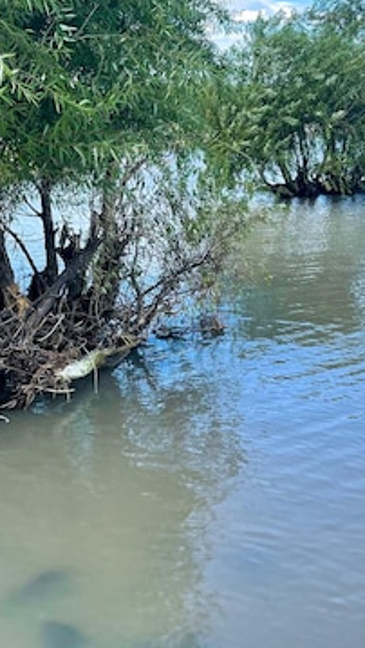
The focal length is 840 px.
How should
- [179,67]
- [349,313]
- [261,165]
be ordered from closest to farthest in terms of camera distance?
[179,67] → [349,313] → [261,165]

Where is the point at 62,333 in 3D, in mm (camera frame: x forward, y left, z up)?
(10815, 1549, -116)

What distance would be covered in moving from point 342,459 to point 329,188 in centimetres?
2416

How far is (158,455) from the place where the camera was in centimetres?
891

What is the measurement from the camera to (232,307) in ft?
48.2

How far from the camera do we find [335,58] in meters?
28.2

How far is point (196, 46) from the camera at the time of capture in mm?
11400

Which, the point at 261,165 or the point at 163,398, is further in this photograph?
the point at 261,165

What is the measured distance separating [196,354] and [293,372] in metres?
1.71

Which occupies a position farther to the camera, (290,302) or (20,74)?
(290,302)

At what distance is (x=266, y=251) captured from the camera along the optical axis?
2033cm

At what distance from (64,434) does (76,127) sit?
135 inches

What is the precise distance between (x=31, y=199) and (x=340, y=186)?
22.3 metres

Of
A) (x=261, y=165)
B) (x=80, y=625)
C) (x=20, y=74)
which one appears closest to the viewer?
(x=80, y=625)

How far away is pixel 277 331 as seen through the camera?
13.3m

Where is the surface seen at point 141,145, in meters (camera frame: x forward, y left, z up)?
(8.87, 0.43, 1.90)

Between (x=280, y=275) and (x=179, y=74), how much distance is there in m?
8.64

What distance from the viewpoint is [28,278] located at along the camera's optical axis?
14.0m

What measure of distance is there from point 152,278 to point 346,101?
734 inches

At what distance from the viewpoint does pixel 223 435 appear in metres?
9.29

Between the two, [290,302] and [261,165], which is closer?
[290,302]

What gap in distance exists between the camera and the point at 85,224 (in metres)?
12.9

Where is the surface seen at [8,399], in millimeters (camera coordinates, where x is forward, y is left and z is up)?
(10240, 2126, -925)
